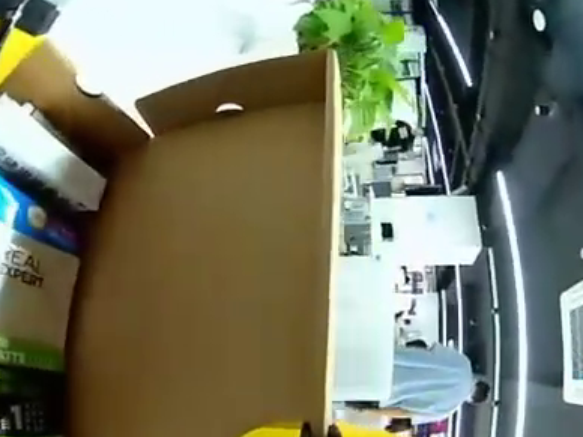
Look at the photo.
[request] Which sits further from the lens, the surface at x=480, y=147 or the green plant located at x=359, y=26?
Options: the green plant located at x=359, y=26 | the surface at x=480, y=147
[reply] the surface at x=480, y=147
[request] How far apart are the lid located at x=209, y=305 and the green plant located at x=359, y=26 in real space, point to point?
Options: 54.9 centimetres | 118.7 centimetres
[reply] 54.9 centimetres
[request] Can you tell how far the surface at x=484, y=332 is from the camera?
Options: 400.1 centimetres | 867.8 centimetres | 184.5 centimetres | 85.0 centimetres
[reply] 400.1 centimetres
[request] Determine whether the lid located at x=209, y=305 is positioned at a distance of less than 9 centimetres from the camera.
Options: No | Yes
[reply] No
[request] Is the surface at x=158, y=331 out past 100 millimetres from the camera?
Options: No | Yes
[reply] Yes
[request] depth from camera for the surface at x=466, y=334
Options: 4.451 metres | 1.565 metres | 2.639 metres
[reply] 4.451 metres
